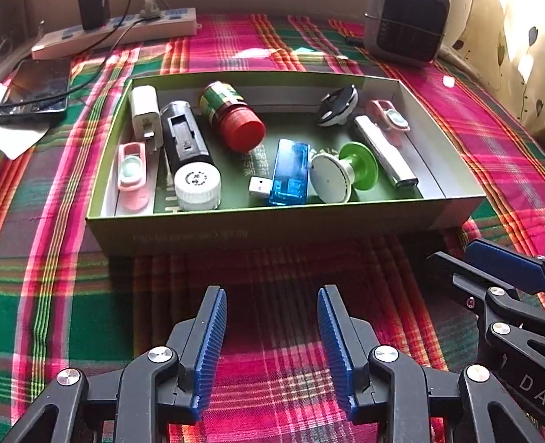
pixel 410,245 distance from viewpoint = 7.4 inches
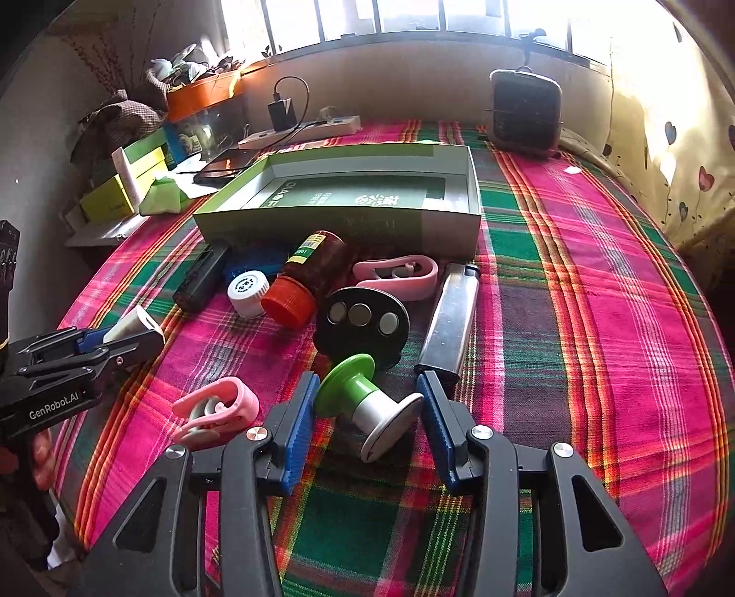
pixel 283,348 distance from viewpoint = 6.0 inches
